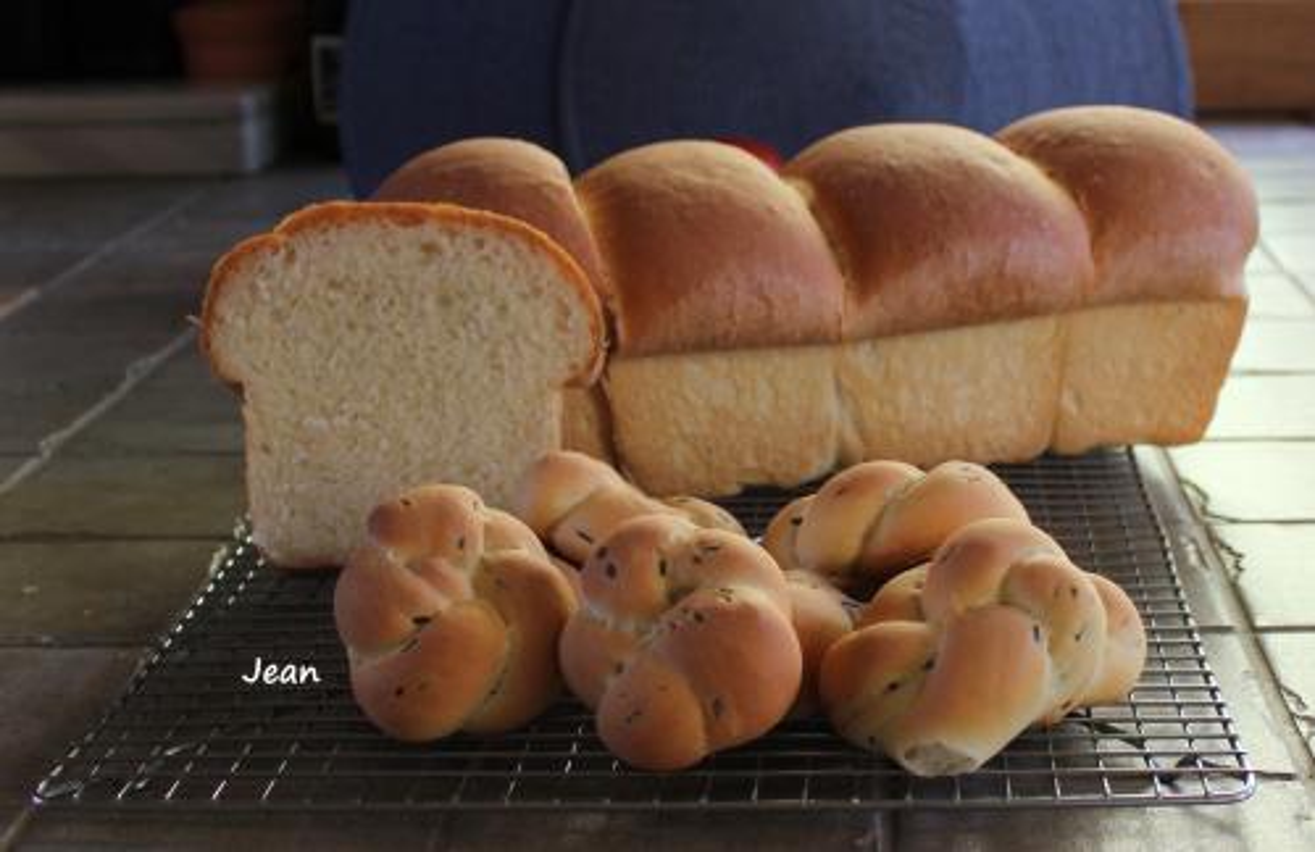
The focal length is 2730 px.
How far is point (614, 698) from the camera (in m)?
0.699
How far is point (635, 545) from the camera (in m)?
0.713
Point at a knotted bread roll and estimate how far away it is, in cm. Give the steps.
Location: (979, 650)
Edge pixels: (827, 711), (1124, 595)
Size in pixels = √((1124 − 827)² + (711 − 595)²) = 319 px
Actual size ≈ 8.1 cm
Depth = focal length × actual size / size in pixels = 2730 × 8.1 / 319 = 69.3 cm
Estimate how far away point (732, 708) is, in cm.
69.2
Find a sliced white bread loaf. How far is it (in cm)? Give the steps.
Location: (887, 290)
Edge pixels: (390, 195), (1242, 290)
Size in pixels = √((1242 − 390)² + (290 − 195)²) = 857 px
Actual size ≈ 28.7 cm
Depth = focal length × actual size / size in pixels = 2730 × 28.7 / 857 = 91.4 cm
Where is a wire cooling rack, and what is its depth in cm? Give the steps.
Location: (564, 756)
Edge pixels: (48, 777), (1205, 682)
Size in pixels = √((1205 − 48)² + (777 − 682)²) = 1161 px
Actual size ≈ 30.9 cm
Depth = focal length × actual size / size in pixels = 2730 × 30.9 / 1161 = 72.7 cm
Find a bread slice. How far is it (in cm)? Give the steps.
Location: (393, 361)
Edge pixels: (251, 424), (582, 277)
Size in pixels = √((582 − 251)² + (424 − 277)²) = 362 px
Actual size ≈ 11.3 cm
Depth = focal length × actual size / size in pixels = 2730 × 11.3 / 362 = 85.2 cm
